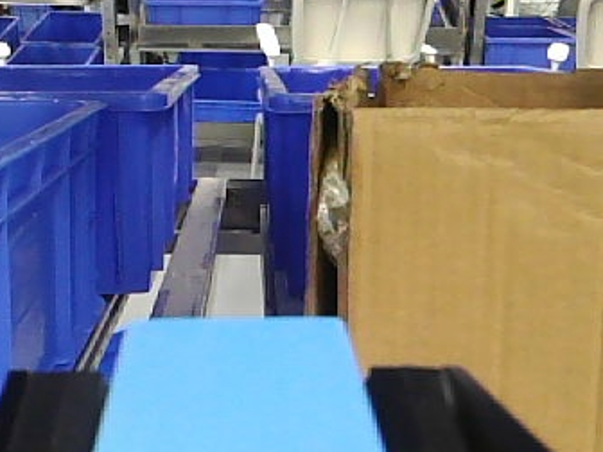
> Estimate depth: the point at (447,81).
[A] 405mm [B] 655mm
B
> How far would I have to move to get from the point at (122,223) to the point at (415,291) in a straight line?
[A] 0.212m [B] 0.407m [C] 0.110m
B
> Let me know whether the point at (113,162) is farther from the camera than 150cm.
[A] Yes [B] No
B
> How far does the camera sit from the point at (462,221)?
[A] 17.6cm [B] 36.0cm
B
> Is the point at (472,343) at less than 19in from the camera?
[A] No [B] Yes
B
